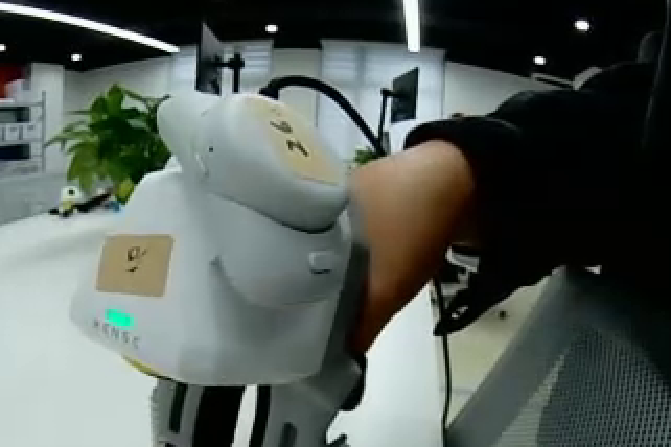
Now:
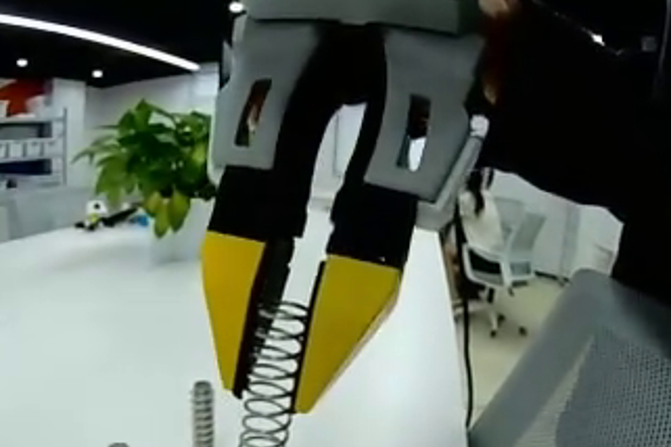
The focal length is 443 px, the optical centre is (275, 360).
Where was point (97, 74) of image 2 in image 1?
[76, 57]
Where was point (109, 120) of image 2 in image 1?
[85, 104]
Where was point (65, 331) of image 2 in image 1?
[33, 324]
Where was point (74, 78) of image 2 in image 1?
[52, 62]
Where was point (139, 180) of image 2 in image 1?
[110, 166]
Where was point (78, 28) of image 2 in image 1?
[56, 11]
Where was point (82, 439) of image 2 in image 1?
[45, 442]
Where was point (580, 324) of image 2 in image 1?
[562, 320]
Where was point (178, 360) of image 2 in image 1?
hidden
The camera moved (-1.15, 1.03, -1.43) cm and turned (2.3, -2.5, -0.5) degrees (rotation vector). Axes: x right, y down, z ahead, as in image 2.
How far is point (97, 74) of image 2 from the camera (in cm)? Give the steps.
Same point in image 1: (76, 57)
Lens distortion: too large to triangulate
Depth: about 537.6 cm
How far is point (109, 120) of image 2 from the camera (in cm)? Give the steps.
Same point in image 1: (85, 104)
Lens distortion: too large to triangulate
Depth: about 577.9 cm
